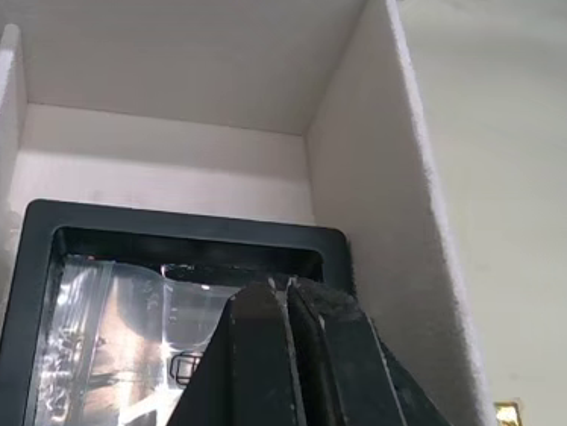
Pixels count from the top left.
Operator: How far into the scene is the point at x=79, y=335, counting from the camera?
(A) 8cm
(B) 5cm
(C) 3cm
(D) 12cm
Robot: (D)
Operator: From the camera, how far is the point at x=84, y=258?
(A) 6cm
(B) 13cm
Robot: (B)
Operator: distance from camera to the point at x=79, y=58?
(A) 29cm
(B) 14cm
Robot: (B)
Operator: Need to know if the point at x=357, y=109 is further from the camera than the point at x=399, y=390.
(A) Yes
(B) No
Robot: (A)
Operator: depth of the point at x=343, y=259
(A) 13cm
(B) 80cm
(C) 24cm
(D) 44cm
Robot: (A)
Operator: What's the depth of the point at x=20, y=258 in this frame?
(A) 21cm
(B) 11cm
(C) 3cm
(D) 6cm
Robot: (B)
